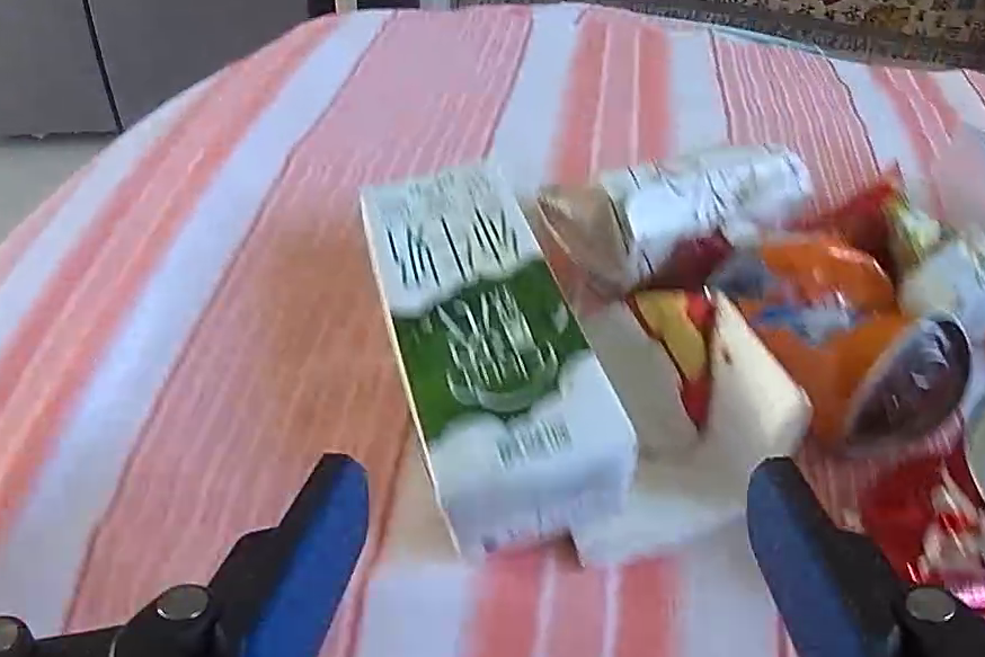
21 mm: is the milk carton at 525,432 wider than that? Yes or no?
Yes.

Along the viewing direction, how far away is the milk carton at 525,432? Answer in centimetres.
15.0

